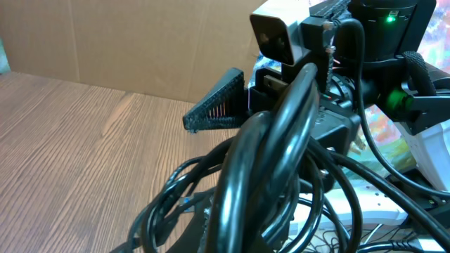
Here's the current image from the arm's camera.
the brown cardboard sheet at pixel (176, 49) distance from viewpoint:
763 mm
